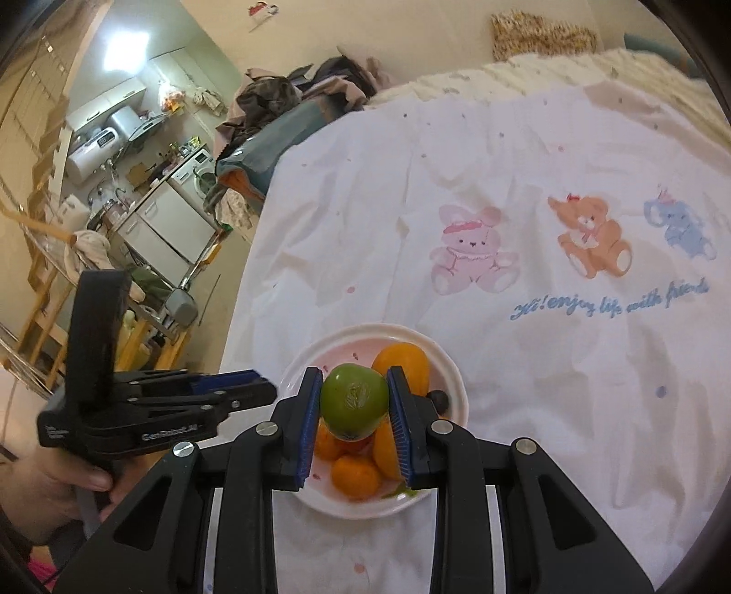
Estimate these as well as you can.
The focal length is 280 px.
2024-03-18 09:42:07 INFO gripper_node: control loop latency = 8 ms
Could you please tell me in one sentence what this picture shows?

A gripper holds a round green fruit above a plate of orange fruit on a white cloth printed with cartoon animals.

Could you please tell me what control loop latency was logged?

The logged control loop latency was 8 ms.

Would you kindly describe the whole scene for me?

In a home interior, a black gripper holds a green fruit over a plate with orange fruit, on a white cloth decorated with cartoon animals. A hand holding another black gripper is at the left. Behind it are a kitchen area with white appliances, a wooden ladder-like structure and a pile of clothes.

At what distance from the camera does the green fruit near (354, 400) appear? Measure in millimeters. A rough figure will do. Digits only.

102

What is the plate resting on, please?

On a white printed cloth.

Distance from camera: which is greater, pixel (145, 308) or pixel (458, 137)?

pixel (145, 308)

